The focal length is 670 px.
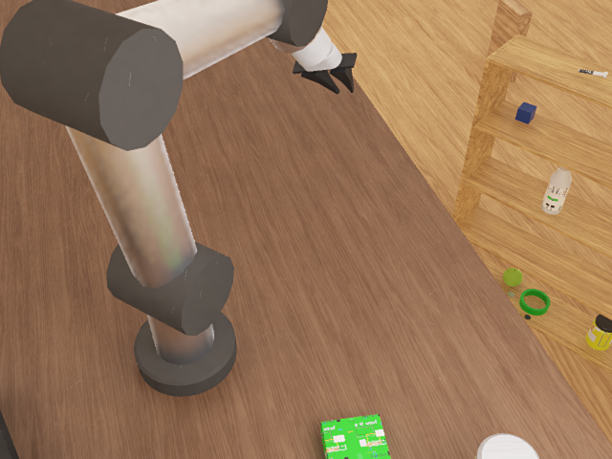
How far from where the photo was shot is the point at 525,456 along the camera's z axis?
2.342 ft

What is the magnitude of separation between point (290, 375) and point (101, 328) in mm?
289

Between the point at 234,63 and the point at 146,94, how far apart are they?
0.969 m

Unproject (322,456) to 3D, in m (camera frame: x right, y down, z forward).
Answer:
(0.021, 0.284, 0.841)

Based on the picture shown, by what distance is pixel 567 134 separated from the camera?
185.0 centimetres

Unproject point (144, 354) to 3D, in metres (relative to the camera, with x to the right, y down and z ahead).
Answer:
(-0.219, 0.169, 0.907)

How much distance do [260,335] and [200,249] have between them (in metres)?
0.222

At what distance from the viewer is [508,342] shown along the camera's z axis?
0.967 metres

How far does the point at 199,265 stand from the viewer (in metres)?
0.777

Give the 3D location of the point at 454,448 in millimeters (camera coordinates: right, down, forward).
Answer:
(187, 276, 850)

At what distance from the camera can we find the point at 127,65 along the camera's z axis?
538mm

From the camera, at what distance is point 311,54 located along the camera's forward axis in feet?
3.220

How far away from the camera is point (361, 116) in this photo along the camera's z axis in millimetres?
1362

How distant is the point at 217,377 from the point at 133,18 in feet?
1.604

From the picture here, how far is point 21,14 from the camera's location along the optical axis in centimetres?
56.1

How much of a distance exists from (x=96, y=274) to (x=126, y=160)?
48.5 centimetres

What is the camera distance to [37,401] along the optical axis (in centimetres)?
89.4
